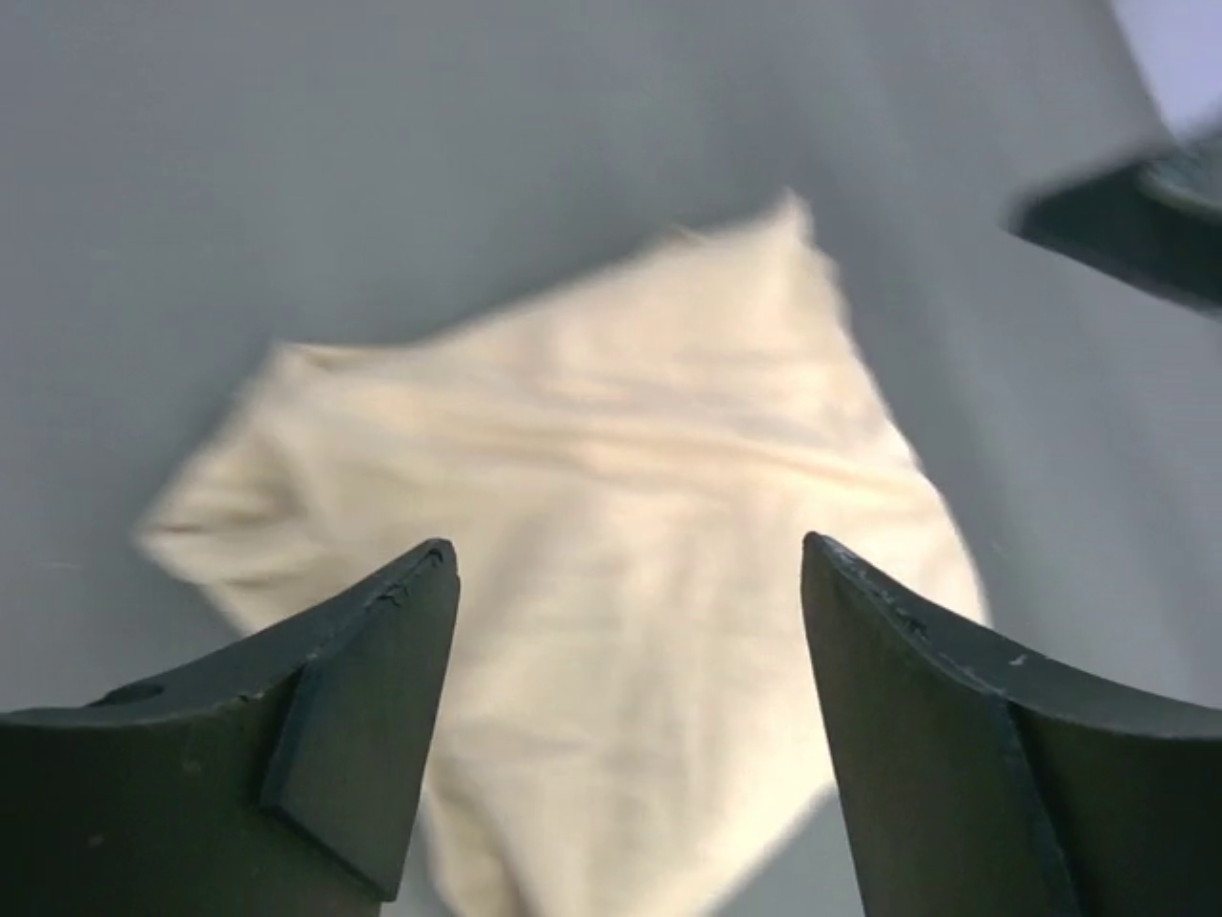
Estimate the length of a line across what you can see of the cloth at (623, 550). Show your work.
Physical size ≈ 20.4 cm
Edge pixels: (442, 339), (827, 789)
Apparent size = √((827 − 442)² + (789 − 339)²) = 592 px
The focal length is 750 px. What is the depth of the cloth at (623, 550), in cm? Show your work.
Depth = focal length × physical size / apparent size = 750 × 20.4 / 592 = 25.8 cm
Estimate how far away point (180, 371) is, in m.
0.233
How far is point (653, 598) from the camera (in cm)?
25.1
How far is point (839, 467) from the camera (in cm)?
29.4
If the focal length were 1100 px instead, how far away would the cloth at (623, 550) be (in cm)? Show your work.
Depth = focal length × physical size / apparent size = 1100 × 20.4 / 592 = 37.9 cm
